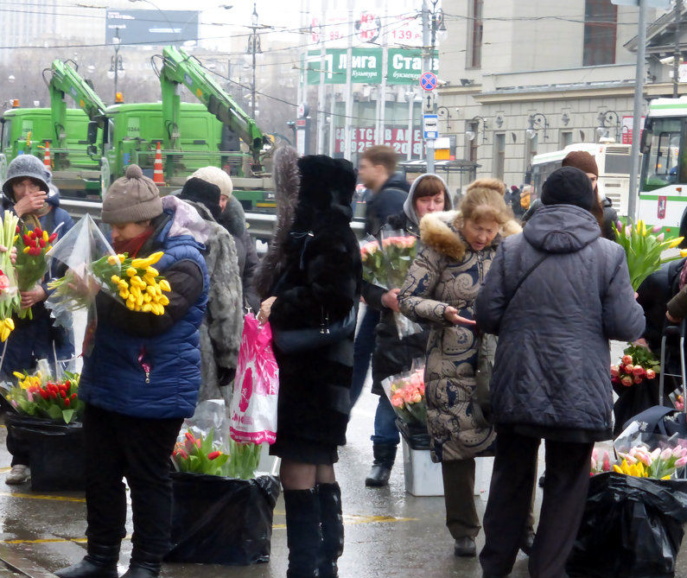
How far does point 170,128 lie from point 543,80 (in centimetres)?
2744

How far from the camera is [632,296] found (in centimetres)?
521

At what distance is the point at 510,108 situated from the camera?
56.0 m

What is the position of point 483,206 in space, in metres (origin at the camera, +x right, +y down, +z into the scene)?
(0.64, -0.37, 5.87)

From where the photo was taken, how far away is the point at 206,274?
5.36 m

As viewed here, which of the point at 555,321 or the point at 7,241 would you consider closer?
the point at 555,321

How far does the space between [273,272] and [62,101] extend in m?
29.9

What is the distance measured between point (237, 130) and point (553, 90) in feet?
85.5

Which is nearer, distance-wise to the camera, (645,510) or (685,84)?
(645,510)

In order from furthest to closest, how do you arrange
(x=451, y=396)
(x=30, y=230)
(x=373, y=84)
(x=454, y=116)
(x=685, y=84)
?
(x=373, y=84), (x=454, y=116), (x=685, y=84), (x=30, y=230), (x=451, y=396)

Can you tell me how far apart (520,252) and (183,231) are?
1392mm

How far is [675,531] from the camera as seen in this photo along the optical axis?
5.58 m

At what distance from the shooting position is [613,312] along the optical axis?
5.17m

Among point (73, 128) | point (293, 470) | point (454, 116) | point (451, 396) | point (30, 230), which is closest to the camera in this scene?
point (293, 470)

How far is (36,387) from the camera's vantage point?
703cm

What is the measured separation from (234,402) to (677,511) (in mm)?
1998

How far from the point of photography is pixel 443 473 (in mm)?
5908

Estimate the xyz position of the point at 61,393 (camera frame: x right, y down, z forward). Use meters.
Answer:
(-1.52, 0.56, 6.98)

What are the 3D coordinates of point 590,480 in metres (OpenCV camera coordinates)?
(1.10, 0.85, 5.70)

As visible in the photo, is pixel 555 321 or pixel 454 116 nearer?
pixel 555 321

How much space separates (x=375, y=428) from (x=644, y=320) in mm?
2734

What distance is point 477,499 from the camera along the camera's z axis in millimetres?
7172

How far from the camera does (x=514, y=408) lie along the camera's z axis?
5.18m
